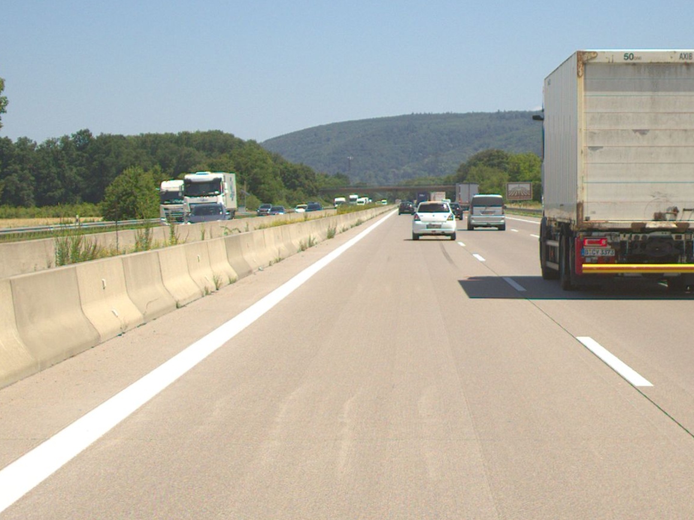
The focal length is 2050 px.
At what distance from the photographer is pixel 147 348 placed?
21.0 metres

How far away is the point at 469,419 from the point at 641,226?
1610cm

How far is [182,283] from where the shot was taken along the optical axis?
2878 cm

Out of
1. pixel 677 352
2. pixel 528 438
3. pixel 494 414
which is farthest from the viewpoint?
pixel 677 352

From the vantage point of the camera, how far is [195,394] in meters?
16.2

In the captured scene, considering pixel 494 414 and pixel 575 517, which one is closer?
pixel 575 517

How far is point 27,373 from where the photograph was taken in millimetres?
16963

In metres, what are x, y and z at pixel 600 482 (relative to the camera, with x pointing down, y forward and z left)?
(1.20, 11.09, -1.38)

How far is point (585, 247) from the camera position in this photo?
1318 inches

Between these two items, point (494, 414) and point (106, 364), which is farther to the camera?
point (106, 364)

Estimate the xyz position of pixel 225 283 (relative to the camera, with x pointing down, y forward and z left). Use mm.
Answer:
(383, 33262, 1961)

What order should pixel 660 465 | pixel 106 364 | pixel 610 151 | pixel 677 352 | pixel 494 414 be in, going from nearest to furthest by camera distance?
pixel 660 465
pixel 494 414
pixel 106 364
pixel 677 352
pixel 610 151

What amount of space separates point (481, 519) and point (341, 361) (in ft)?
31.1

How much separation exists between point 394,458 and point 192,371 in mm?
6378

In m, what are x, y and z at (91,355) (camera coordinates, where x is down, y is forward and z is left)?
(0.91, 19.89, 2.46)

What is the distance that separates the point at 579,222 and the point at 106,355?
55.1ft

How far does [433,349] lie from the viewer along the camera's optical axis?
819 inches

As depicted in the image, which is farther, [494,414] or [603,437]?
[494,414]

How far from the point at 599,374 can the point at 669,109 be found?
12.7 m

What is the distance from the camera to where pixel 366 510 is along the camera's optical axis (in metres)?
10.2

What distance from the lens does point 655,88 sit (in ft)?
98.1

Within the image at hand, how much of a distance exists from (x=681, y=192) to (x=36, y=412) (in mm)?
16937

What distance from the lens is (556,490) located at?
10.7 meters
